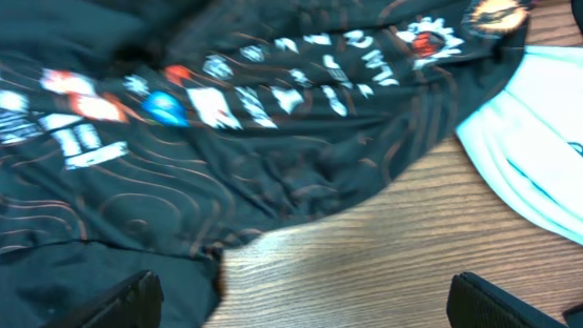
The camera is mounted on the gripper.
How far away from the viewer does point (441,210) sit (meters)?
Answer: 0.275 meters.
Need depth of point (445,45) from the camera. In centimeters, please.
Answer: 26.6 centimeters.
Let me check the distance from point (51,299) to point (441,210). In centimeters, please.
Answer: 33.8 centimeters.
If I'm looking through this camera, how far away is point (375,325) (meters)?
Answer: 0.271 meters.
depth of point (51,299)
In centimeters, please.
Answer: 29.7 centimeters.
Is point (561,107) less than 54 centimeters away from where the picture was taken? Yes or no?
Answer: Yes.
